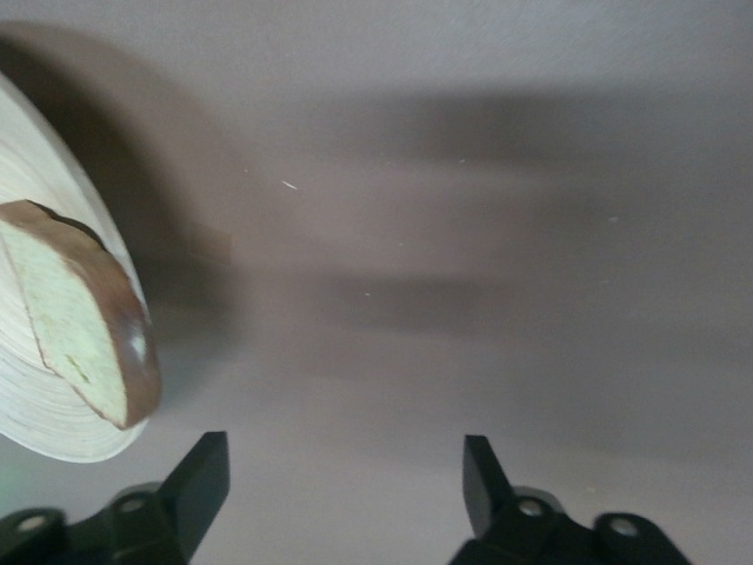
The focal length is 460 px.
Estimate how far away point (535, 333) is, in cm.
26.6
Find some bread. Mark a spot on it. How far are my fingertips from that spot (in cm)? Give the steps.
Where the fingertips would meet: pixel (349, 450), depth ≈ 16.4 cm
Bread: pixel (87, 317), depth ≈ 25.5 cm
Forward = object depth − fingertip depth = 25.5 − 16.4 = 9.1 cm
Right of the fingertips ≈ -15.4 cm
Down from the fingertips ≈ -4.1 cm
Distance = √(forward² + right² + down²) = √(9.1² + (-15.4)² + (-4.1)²) = 18.4 cm
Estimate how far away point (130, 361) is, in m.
0.260
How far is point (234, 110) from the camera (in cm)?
25.2
